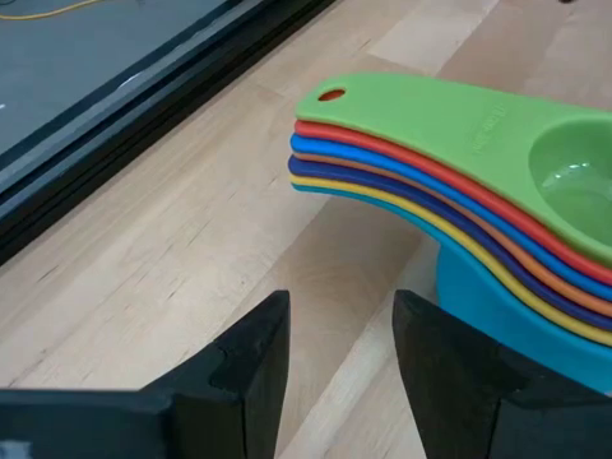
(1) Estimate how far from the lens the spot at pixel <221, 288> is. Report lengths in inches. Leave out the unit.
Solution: 6.8
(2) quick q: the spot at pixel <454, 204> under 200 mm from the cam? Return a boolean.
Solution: true
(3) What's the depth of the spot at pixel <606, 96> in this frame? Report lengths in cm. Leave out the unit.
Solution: 23.8
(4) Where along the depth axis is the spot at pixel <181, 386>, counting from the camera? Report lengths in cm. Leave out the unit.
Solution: 5.8
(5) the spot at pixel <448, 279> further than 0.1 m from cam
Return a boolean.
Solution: true
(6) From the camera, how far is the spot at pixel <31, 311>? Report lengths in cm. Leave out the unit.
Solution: 16.7
